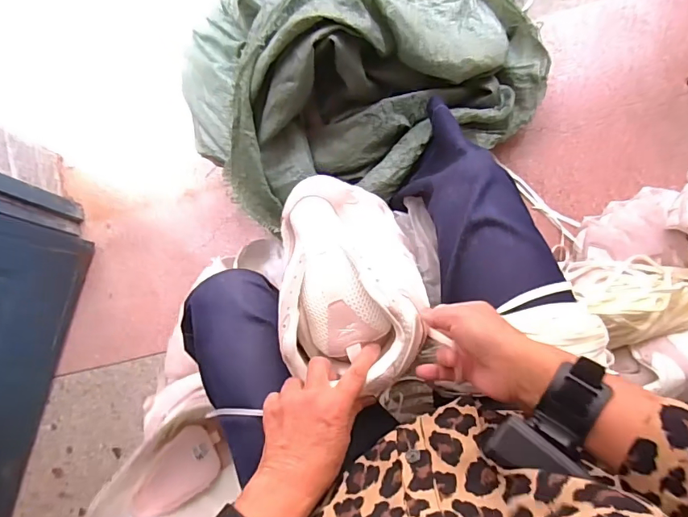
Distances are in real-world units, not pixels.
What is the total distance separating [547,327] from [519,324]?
1.01 inches

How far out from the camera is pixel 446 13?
874mm

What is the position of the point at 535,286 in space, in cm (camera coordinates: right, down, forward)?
(19.2, 2.9, 43.6)

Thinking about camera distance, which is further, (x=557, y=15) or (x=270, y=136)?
(x=557, y=15)

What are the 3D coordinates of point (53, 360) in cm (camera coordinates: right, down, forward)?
(-61.3, 22.0, 98.6)

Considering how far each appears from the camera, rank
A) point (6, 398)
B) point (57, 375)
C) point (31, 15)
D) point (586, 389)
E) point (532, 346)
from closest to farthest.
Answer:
point (586, 389)
point (532, 346)
point (6, 398)
point (57, 375)
point (31, 15)

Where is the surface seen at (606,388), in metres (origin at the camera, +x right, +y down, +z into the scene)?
(0.176, 0.087, 0.285)

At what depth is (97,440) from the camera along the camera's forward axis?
0.954m

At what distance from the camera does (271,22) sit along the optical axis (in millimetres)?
734

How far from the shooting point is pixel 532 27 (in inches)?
34.62

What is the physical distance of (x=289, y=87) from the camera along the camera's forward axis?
710 mm

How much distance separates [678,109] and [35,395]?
1431 mm

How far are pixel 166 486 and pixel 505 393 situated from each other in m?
0.469

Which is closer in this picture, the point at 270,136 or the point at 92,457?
the point at 270,136

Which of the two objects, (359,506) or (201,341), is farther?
(201,341)

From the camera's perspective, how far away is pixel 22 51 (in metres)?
1.140

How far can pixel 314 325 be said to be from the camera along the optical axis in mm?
442

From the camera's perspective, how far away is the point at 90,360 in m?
0.987

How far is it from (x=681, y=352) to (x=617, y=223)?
0.223 meters

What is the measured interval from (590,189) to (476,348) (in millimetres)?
687

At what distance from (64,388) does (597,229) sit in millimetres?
1105

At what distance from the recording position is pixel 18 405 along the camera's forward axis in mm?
913

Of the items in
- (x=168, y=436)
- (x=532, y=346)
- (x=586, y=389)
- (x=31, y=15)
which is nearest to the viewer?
(x=586, y=389)
